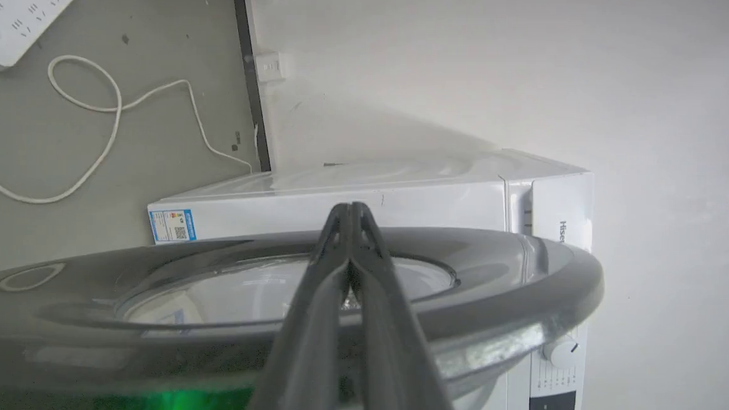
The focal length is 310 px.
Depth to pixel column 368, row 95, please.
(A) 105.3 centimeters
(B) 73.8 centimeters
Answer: A
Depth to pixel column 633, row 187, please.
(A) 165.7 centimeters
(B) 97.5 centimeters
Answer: B
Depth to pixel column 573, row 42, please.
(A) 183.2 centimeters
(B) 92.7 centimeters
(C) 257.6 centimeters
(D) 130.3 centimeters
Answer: B
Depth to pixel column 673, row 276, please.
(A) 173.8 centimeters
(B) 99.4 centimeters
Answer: B
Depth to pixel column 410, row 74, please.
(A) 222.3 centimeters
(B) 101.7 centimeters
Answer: B
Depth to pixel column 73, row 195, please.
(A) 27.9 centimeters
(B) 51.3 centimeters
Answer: B
